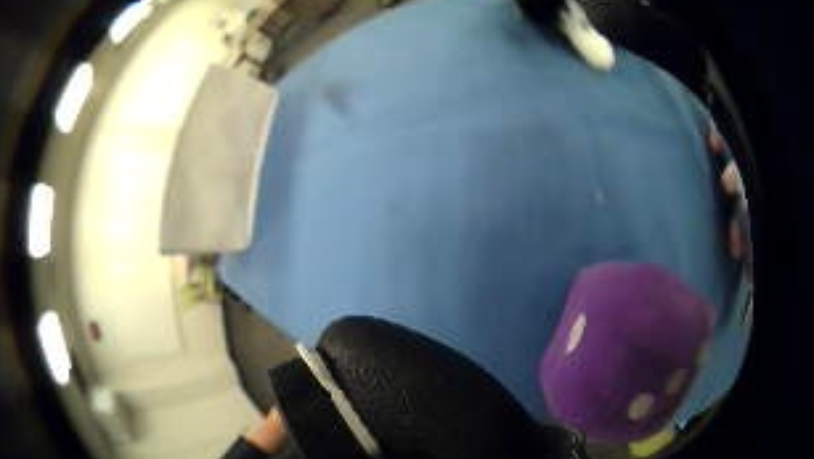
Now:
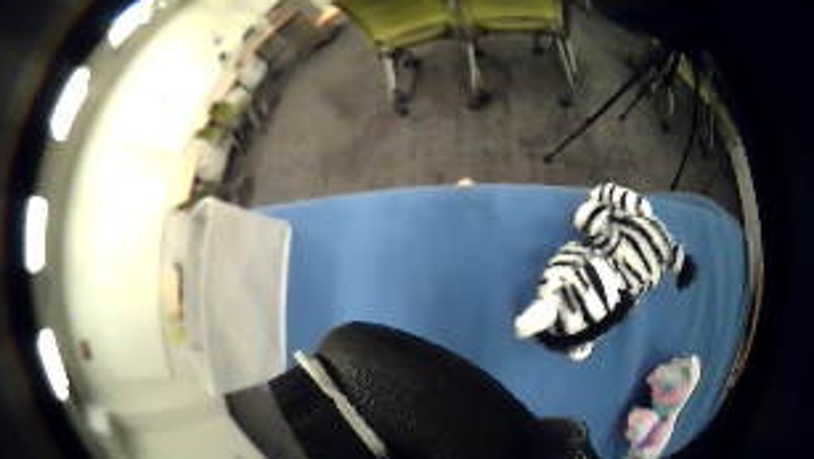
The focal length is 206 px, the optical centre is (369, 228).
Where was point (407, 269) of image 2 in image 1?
[389, 63]
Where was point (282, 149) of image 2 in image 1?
hidden
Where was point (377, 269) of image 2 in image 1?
[359, 77]
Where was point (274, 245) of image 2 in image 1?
[261, 104]
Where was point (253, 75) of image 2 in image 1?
[258, 50]
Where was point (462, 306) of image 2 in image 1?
[455, 68]
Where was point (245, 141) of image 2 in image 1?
hidden
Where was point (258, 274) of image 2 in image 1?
[240, 127]
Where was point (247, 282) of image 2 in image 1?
[227, 131]
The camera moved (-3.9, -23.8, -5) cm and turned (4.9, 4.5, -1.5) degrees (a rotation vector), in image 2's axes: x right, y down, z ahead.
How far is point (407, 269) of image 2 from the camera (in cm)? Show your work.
Match in image 1: (389, 63)
Lens distortion: too large to triangulate
Depth by eye: about 27.4 cm
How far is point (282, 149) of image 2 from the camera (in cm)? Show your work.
Match in image 1: hidden, so can't triangulate
Depth by eye: about 180.5 cm
